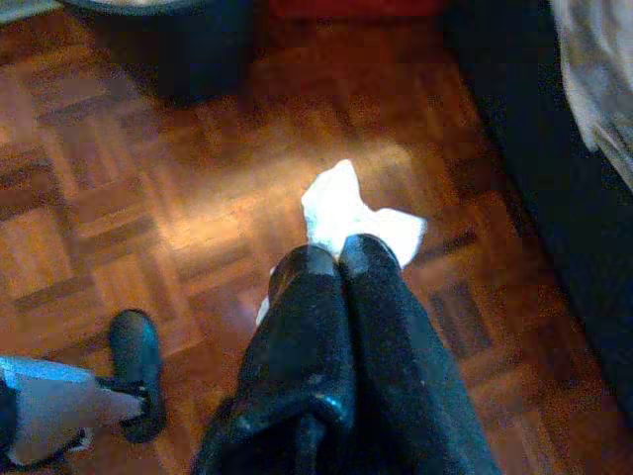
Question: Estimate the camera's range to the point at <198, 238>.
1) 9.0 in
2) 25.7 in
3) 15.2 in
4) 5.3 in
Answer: 2

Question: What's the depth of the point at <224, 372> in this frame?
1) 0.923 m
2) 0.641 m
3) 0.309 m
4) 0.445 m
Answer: 2

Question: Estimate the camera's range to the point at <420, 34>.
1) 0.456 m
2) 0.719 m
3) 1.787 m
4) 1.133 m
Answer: 2

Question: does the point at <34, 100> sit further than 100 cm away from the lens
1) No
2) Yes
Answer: 1

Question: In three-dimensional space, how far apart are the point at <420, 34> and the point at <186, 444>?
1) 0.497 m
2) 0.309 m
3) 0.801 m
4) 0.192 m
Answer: 3

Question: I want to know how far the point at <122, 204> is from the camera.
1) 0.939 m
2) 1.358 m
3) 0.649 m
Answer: 3

